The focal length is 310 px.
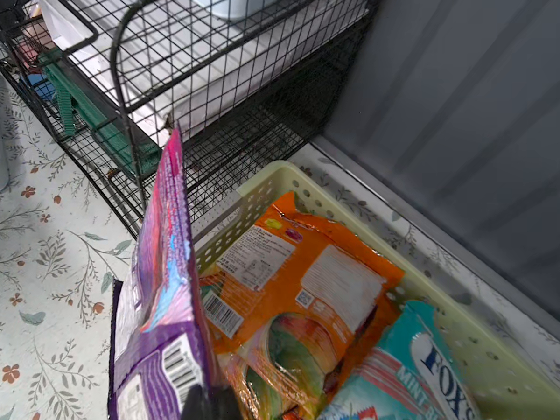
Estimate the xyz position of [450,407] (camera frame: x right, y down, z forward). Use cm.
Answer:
(12.4, 13.9, 26.2)

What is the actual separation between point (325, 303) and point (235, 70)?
7.15 inches

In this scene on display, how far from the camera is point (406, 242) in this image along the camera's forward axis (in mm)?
406

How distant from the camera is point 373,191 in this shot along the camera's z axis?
44.2 centimetres

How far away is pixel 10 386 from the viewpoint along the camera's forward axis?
0.243 m

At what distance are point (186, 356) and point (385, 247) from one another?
0.249m

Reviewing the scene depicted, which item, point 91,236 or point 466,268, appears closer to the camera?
point 91,236

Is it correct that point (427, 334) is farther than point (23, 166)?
No

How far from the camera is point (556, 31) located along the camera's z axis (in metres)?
0.296

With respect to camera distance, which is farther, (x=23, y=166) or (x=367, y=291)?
(x=23, y=166)

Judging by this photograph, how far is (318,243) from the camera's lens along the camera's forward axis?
298mm

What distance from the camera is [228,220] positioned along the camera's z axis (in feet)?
0.989

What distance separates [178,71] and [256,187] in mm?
137

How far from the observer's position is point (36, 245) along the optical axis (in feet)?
1.001

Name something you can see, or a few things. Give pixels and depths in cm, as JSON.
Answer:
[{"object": "pale yellow-green basket", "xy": [508, 385], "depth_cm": 31.3}, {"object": "purple candy bag", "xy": [168, 259], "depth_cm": 11.8}]

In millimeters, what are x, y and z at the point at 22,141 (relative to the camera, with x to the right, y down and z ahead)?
(-343, -87, 362)

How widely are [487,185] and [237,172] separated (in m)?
0.277

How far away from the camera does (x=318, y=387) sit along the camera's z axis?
230 millimetres
